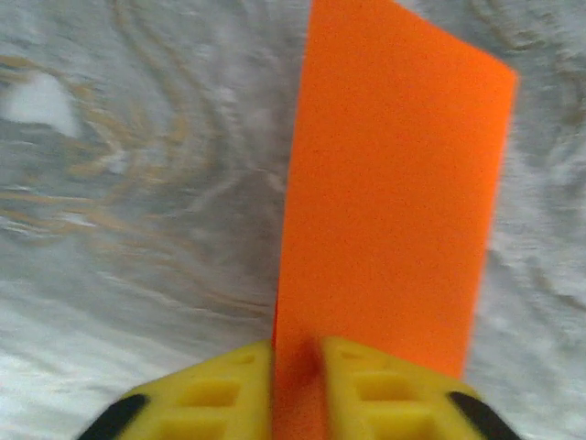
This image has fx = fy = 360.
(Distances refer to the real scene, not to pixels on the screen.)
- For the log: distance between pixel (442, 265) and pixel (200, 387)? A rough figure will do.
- 10 cm
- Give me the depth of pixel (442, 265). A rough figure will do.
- 14 cm
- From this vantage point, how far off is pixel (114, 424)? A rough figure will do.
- 6 cm
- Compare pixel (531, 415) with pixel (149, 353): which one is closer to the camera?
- pixel (149, 353)
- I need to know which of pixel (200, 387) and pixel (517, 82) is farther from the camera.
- pixel (517, 82)
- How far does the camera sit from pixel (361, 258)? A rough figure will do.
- 12 cm
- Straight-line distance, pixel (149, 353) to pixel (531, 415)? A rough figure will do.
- 16 cm
